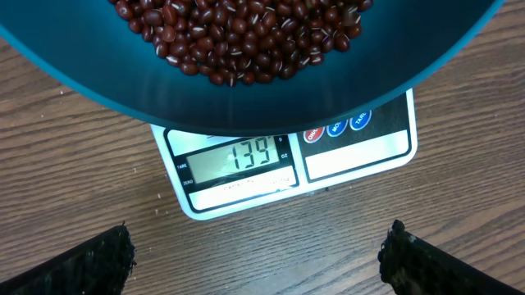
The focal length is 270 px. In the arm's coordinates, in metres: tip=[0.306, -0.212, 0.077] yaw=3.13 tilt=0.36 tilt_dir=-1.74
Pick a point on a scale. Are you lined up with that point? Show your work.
Scale: pixel (234, 173)
Where the gripper would land: (255, 191)
Offset right in the picture ≈ -0.013 m
Offset up in the picture ≈ 0.012 m
Picture right, in the arm's axes = (cos(yaw), sin(yaw)) = (cos(3.13), sin(3.13)) = (-1.000, 0.012)
Picture up, in the arm's axes = (-sin(yaw), cos(yaw)) = (-0.012, -1.000)
Move = offset right * picture right + offset up * picture up = -0.013 * (-1.000, 0.012) + 0.012 * (-0.012, -1.000) = (0.013, -0.012) m
New position = tip + move = (0.306, -0.212) + (0.013, -0.012) = (0.319, -0.224) m
Length of the move = sqrt(0.013^2 + (-0.012)^2) = 0.018 m
Lined up (within 0.02 m)? 0.018 < 0.02, so yes
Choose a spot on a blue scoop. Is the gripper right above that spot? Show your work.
Blue scoop: pixel (71, 35)
Where the gripper would land: (255, 191)
Offset right in the picture ≈ -0.063 m
Offset up in the picture ≈ 0.070 m
Picture right, in the arm's axes = (cos(yaw), sin(yaw)) = (cos(3.13), sin(3.13)) = (-1.000, 0.012)
Picture up, in the arm's axes = (-sin(yaw), cos(yaw)) = (-0.012, -1.000)
Move = offset right * picture right + offset up * picture up = -0.063 * (-1.000, 0.012) + 0.070 * (-0.012, -1.000) = (0.062, -0.071) m
New position = tip + move = (0.306, -0.212) + (0.062, -0.071) = (0.368, -0.283) m
Length of the move = sqrt(0.062^2 + (-0.071)^2) = 0.094 m
Lined up (within 0.02 m)? 0.094 >= 0.02, so no
